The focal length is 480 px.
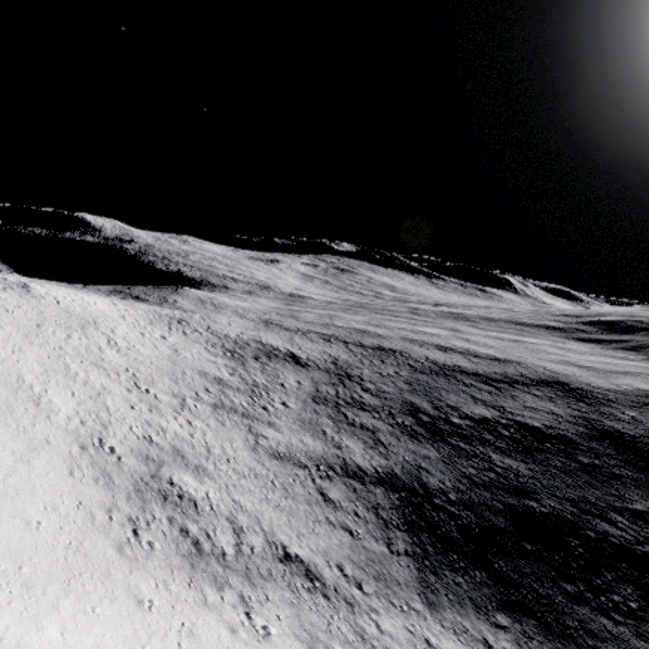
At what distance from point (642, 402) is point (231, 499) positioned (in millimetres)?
62815

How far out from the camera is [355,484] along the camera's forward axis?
42.1 meters

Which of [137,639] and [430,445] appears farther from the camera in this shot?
[430,445]

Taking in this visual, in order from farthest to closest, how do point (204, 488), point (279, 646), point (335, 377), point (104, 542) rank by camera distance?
point (335, 377) > point (204, 488) > point (104, 542) > point (279, 646)

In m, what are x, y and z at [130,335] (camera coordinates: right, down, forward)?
(-23.23, 1.27, 57.41)

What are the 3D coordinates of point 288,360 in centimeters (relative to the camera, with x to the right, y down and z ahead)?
(-520, 516, 6917)

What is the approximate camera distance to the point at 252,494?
3626 centimetres

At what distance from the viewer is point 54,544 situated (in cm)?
2452

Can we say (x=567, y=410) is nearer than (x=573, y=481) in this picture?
No

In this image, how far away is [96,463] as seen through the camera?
32.3 metres

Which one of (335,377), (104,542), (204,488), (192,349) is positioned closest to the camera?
(104,542)

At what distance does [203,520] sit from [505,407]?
150 ft

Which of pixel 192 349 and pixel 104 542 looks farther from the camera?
pixel 192 349

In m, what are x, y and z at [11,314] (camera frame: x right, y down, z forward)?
(-29.65, -0.97, 45.29)

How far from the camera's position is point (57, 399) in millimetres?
36768

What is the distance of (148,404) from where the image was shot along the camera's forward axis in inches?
1693

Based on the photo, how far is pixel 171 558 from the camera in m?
27.7

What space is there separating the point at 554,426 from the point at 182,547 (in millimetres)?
47370

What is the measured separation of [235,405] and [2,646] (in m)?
32.5

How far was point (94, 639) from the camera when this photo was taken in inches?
793

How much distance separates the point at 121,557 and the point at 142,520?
11.2 ft

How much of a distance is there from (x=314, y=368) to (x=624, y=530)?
1568 inches

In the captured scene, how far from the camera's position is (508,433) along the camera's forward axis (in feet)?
185
